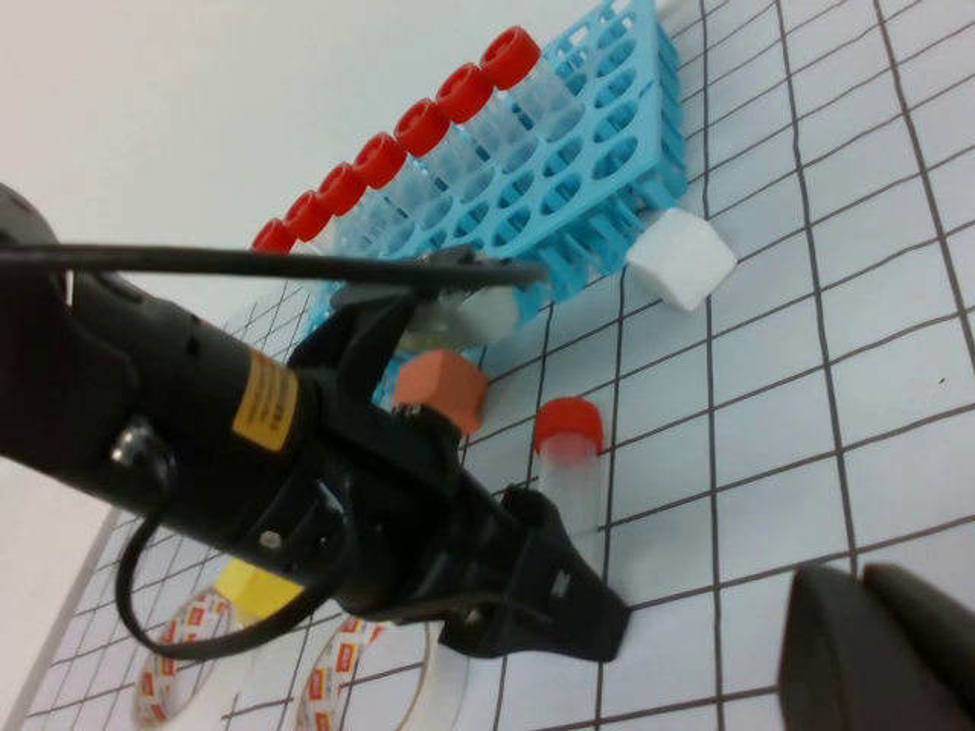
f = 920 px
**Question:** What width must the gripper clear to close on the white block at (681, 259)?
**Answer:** Somewhere near 3.9 cm.

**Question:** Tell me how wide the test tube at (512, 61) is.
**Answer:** About 2.4 cm.

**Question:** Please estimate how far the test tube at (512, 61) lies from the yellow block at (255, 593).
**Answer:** Just about 29.4 cm.

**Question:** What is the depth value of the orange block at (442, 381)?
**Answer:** It's 45.0 cm away.

